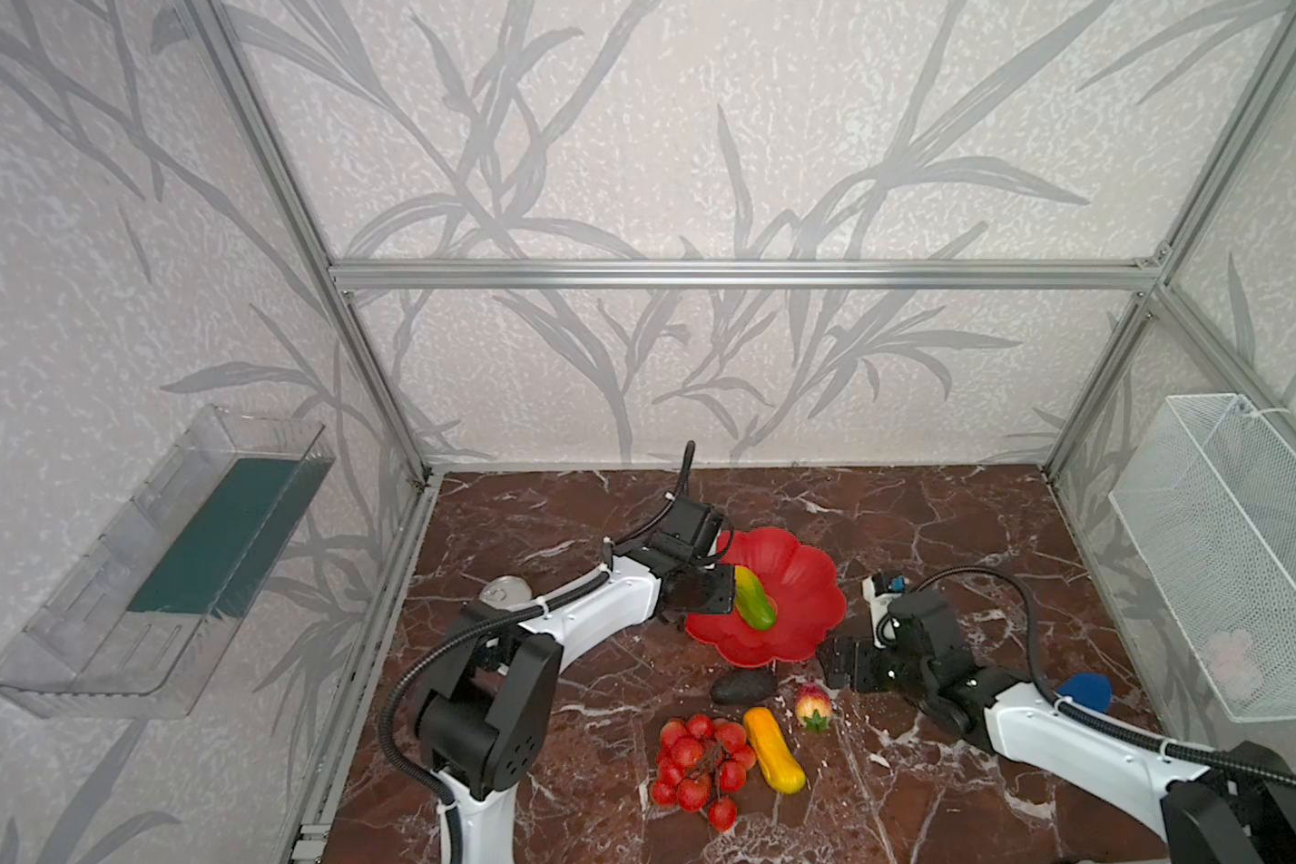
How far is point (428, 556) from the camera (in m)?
1.114
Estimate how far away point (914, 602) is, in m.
0.719
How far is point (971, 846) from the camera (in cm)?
83.3
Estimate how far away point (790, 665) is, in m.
0.983
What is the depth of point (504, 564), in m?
1.107
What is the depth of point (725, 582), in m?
0.874
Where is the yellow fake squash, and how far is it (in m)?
(784, 770), 0.845 m
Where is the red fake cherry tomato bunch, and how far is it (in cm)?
(703, 760), 80.7 cm
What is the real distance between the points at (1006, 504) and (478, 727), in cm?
99.9
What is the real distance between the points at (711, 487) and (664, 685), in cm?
39.8
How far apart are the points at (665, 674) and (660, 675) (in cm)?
0.8
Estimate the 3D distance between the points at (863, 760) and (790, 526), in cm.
41.1
